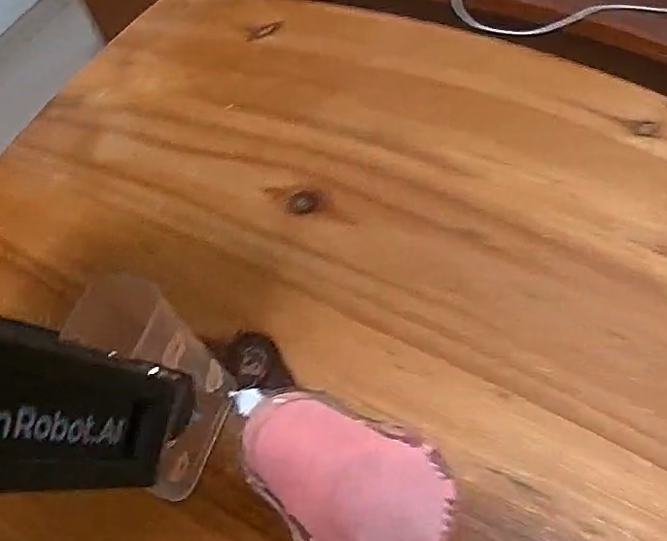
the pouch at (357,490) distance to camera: 15 cm
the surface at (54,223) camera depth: 27 cm
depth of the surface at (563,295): 19 cm
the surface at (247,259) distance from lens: 23 cm
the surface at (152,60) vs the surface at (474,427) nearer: the surface at (474,427)
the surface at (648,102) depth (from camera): 24 cm
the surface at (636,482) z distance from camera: 15 cm
